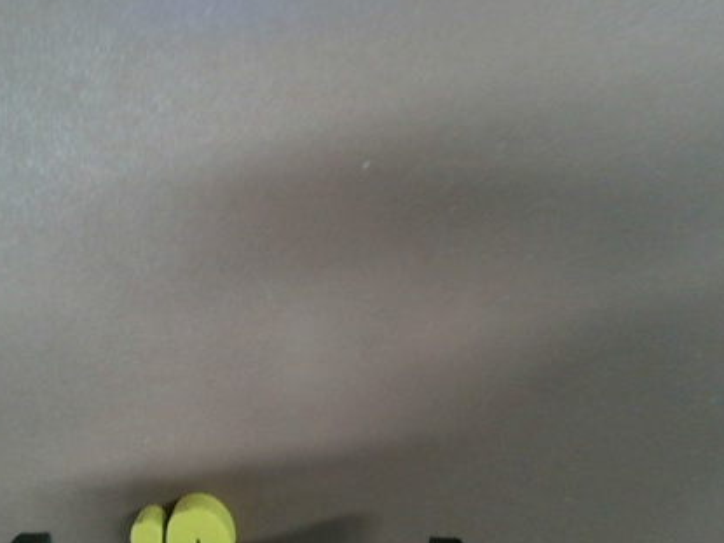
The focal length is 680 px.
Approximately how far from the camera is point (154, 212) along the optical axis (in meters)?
0.155

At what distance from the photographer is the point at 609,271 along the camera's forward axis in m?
0.165

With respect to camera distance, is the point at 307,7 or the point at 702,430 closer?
the point at 307,7

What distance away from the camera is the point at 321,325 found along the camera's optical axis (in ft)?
0.531

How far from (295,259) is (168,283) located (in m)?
0.031

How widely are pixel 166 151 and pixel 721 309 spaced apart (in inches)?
5.34

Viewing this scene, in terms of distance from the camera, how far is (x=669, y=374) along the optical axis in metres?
0.170

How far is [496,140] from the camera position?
0.158 meters

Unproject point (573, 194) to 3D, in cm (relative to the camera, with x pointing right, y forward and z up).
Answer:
(4.8, 16.2, 1.7)

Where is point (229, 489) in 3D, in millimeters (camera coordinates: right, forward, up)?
(-34, 167, -56)

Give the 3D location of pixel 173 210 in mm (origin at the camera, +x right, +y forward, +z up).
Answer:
(-44, 155, 14)

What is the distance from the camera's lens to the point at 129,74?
0.150 meters

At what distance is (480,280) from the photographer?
0.535ft

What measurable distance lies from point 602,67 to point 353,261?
0.229ft

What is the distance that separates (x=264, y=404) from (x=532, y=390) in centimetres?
6.6

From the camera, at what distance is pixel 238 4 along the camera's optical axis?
0.491 ft

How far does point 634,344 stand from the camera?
0.552 feet

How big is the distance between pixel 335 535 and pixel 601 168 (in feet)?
0.361

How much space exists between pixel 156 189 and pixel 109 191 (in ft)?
0.036
